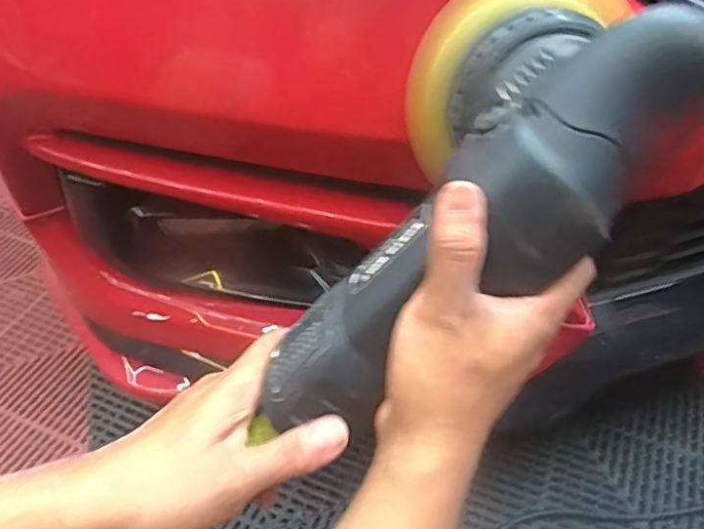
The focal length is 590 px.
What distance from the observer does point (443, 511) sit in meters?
0.274

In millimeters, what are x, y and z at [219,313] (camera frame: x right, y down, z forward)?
(-128, 48, 584)

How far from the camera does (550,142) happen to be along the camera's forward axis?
273mm

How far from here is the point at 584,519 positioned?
0.680 m

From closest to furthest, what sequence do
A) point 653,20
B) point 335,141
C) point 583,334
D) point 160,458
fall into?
point 653,20 < point 160,458 < point 335,141 < point 583,334

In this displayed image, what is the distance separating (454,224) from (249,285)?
345mm

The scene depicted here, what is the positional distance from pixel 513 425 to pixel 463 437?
1.093 feet

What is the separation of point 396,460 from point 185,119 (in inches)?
11.10

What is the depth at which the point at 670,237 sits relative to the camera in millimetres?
548

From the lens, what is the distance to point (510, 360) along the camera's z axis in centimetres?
28.4

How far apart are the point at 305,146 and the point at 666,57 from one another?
24.4 centimetres

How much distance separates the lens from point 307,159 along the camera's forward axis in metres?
0.439

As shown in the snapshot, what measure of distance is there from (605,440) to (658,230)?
0.338 m

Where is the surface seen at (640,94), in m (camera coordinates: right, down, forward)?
(0.137, -0.081, 0.274)

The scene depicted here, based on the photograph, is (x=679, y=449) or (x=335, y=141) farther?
(x=679, y=449)

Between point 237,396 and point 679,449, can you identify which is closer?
point 237,396

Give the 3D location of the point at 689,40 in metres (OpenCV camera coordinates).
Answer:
(0.153, -0.101, 0.259)

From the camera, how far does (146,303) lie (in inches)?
23.41

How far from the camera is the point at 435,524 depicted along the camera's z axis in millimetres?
270

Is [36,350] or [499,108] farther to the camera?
[36,350]

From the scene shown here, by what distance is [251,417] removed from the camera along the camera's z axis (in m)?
0.334

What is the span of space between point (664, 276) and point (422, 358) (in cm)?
42.3

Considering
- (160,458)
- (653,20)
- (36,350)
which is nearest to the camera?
(653,20)
